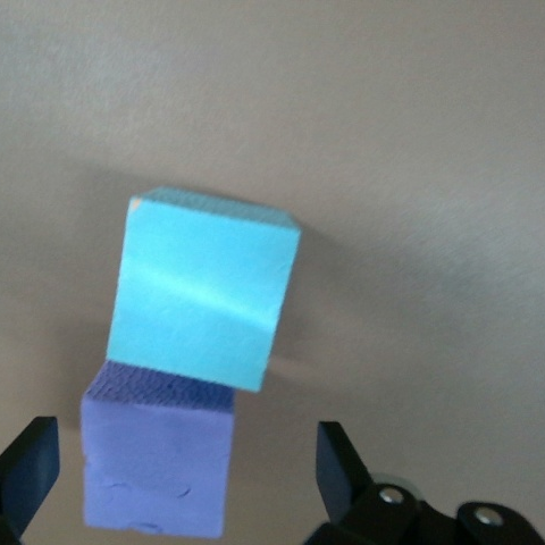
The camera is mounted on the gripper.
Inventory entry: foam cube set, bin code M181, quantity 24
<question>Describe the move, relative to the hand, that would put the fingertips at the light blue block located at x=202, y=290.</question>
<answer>6mm right, 58mm up and 4mm back</answer>
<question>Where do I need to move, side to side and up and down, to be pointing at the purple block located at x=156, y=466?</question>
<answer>14mm left and 14mm down</answer>
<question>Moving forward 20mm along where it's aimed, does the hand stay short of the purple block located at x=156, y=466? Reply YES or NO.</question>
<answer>NO</answer>
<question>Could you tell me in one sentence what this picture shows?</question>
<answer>A bright light blue block and a purple block sit touching each other on a plain greyish-beige surface, with parts of a gripper at the lower edges.</answer>
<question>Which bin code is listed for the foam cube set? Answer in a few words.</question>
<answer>Bin code M181</answer>
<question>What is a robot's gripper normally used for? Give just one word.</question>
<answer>Grasping</answer>
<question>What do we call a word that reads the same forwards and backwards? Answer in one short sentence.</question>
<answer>It is called a palindrome.</answer>
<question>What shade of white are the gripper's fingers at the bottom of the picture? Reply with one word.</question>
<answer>Black</answer>
